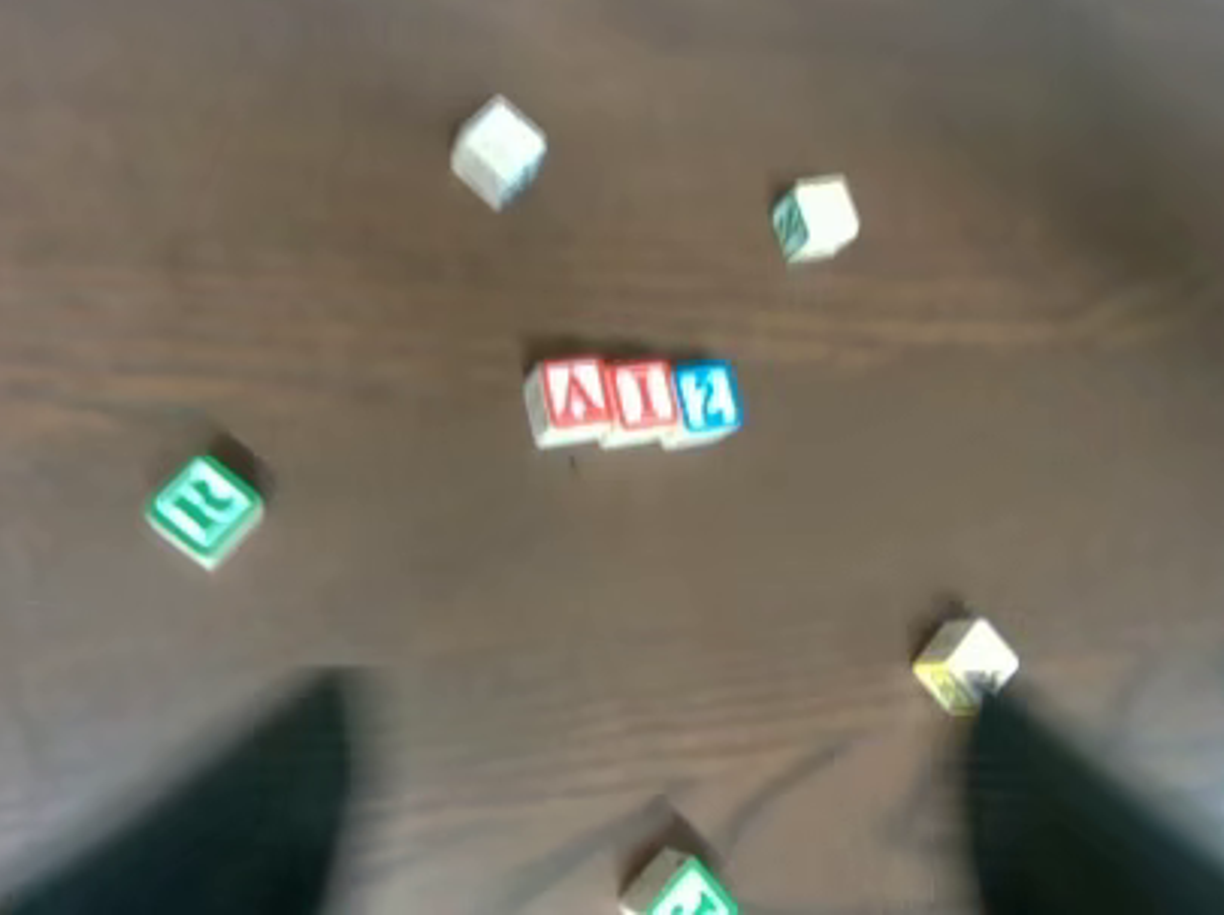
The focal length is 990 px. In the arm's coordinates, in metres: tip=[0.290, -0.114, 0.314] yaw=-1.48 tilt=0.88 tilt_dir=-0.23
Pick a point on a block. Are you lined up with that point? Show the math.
Block: pixel (207, 508)
Spot straight below the gripper: (340, 735)
Error right in the picture ≈ -0.058 m
Error up in the picture ≈ 0.077 m
Picture right, in the arm's axes = (cos(yaw), sin(yaw)) = (cos(-1.48), sin(-1.48)) = (0.091, -0.996)
Picture up, in the arm's axes = (-sin(yaw), cos(yaw)) = (0.996, 0.091)
Move = error right * picture right + error up * picture up = -0.058 * (0.091, -0.996) + 0.077 * (0.996, 0.091) = (0.071, 0.065) m
Target = tip + move = (0.290, -0.114) + (0.071, 0.065) = (0.361, -0.049) m
Length of the move = sqrt(0.071^2 + 0.065^2) = 0.096 m
Lined up (within 0.02 m)? 0.096 >= 0.02, so no
